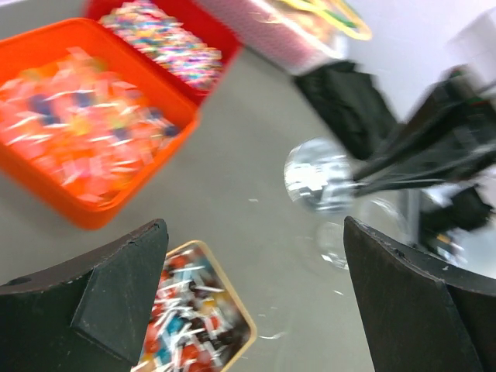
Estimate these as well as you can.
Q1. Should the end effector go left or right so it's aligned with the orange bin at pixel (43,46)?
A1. left

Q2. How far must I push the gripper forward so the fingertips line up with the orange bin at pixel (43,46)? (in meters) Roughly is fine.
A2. 0.25

